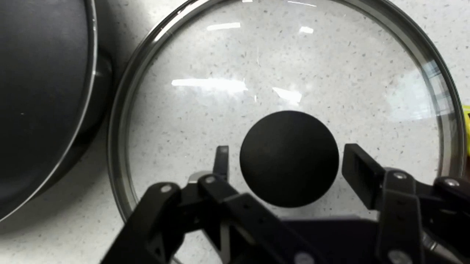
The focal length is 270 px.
Is the breadth of the round black knob smaller than 4 centimeters?
(A) Yes (B) No
Answer:
(B) No
Tell me which of the round black knob and the round lid at pixel (239, 61) sits nearer to the lens.
(A) the round black knob (B) the round lid
Answer:
(A) the round black knob
